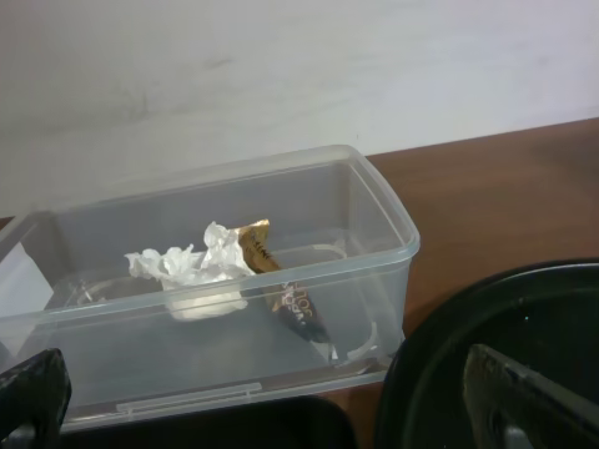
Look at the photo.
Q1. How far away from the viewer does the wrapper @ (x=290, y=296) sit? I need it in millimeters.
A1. Approximately 239 mm.

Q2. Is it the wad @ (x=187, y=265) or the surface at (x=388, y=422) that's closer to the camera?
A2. The surface at (x=388, y=422).

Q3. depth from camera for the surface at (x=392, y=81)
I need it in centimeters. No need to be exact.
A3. Approximately 59 cm.

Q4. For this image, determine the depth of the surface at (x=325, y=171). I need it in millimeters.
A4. Approximately 397 mm.

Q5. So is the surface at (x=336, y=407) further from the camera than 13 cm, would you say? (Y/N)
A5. Y.

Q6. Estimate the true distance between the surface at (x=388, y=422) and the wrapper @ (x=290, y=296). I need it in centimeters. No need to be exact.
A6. Approximately 10 cm.

